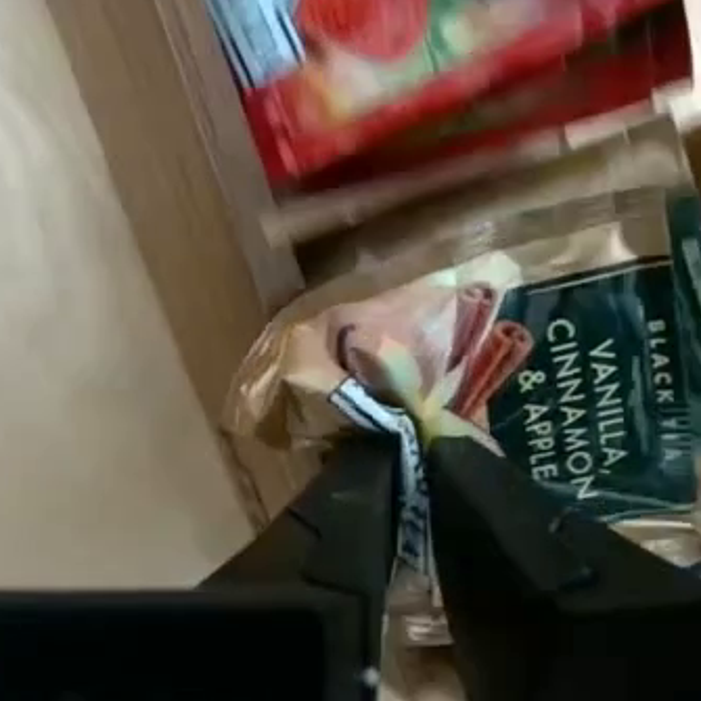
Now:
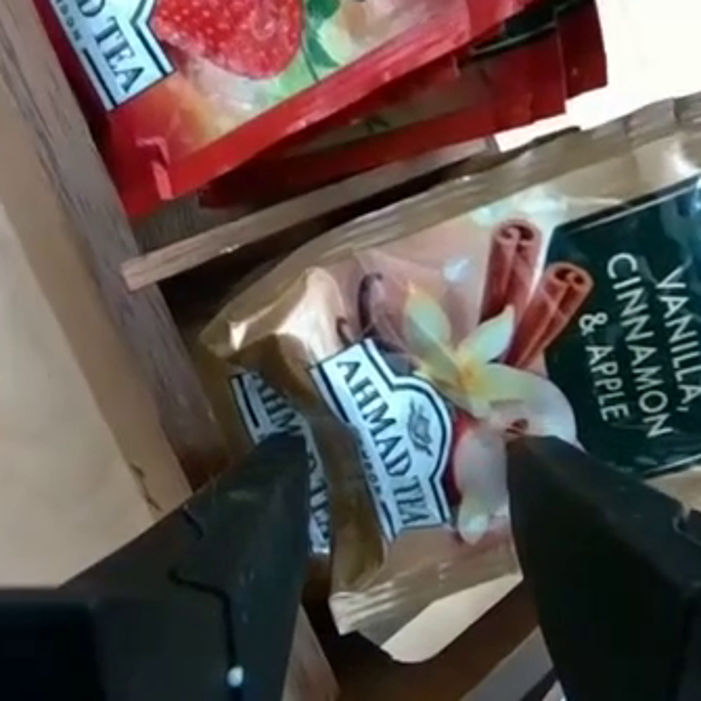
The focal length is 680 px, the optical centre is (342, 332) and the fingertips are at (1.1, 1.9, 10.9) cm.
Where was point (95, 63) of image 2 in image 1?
[238, 49]
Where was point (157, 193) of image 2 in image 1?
[284, 166]
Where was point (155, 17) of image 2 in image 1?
[298, 12]
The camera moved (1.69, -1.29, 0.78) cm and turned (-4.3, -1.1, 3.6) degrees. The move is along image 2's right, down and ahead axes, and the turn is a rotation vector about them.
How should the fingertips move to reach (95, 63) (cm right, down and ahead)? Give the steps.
In image 1: (238, 49)
Lens distortion: small
Without the rotation = (238, 49) rotated by (4.3, 1.1, -3.6) degrees = (228, -5)
Parallax in x = 228 - 95 = 133 px
Pixels from centre = 228 - 342 = -114 px
Depth = (focal length × move right - pixels from centre × move ahead) / parallax = (680 × 1.69 - (-114) × 0.78) / 133 = (1149.2 - (-88.92)) / 133 = 1238.12 / 133 = 9.3 cm
Right of the camera = (x - centre x) × depth / focal length = (95 - 342) × 9.3 / 680 = -3.4 cm
Down from the camera = (y - centre y) × depth / focal length = (63 - 332) × 9.3 / 680 = -3.7 cm
From the fingertips = (right, down, depth) - fingertips = (-3.4, -3.7, 9.3) - (1.1, 1.9, 10.9) = (-4.5, -5.6, -1.6) cm
If I closed now, would that point be between the fingertips? no
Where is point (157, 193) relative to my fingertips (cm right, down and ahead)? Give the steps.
In image 1: (284, 166)
Lens distortion: small
Without the rotation = (284, 166) rotated by (4.3, 1.1, -3.6) degrees = (284, 115)
Parallax in x = 284 - 157 = 127 px
Pixels from centre = 284 - 342 = -58 px
Depth = (focal length × move right - pixels from centre × move ahead) / parallax = (680 × 1.69 - (-58) × 0.78) / 127 = (1149.2 - (-45.24)) / 127 = 1194.44 / 127 = 9.4 cm
Right of the camera = (x - centre x) × depth / focal length = (157 - 342) × 9.4 / 680 = -2.6 cm
Down from the camera = (y - centre y) × depth / focal length = (193 - 332) × 9.4 / 680 = -1.9 cm
From the fingertips = (right, down, depth) - fingertips = (-2.6, -1.9, 9.4) - (1.1, 1.9, 10.9) = (-3.7, -3.8, -1.5) cm
If I closed now, would that point be between the fingertips? no
